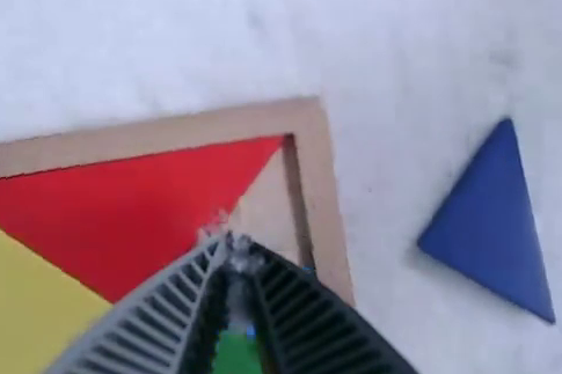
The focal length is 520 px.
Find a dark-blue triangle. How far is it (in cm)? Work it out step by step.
Position in the image: (480, 233)
Edges: (418, 244), (533, 219)
Apparent span = sqrt((533 - 418)**2 + (244 - 219)**2) = 118 px
Real span ~ 3.3 cm
Depth = focal length * real span / apparent span = 520 * 3.3 / 118 = 14.5 cm
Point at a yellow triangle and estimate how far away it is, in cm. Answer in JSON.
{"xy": [24, 309], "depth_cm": 14.8}
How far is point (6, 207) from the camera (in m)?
0.147
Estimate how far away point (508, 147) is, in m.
0.152
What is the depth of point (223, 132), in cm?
14.9
